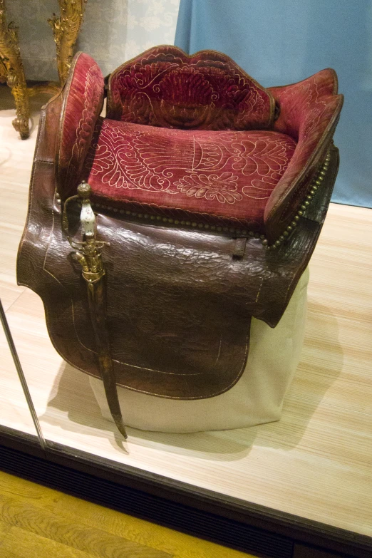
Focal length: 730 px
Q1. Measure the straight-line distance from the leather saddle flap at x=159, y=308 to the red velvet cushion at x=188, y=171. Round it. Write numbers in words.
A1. twenty-nine centimetres

